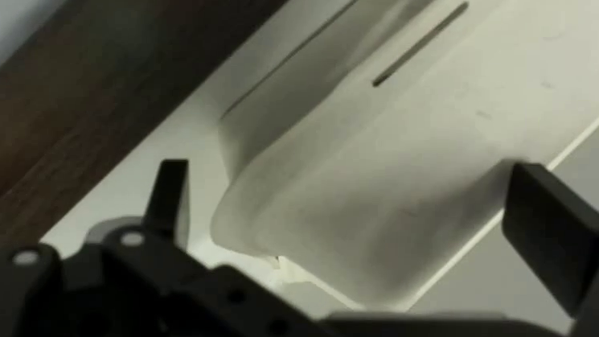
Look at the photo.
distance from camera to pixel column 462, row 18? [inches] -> That's 6.1 inches.
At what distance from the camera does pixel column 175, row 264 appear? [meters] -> 0.106 meters or so.
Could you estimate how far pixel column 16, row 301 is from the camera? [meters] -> Looks like 0.093 meters.
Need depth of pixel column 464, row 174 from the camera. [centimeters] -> Roughly 16.1 centimeters.
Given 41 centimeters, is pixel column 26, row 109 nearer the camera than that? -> yep
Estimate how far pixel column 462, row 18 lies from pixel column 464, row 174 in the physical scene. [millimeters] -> I'd say 40 millimeters.
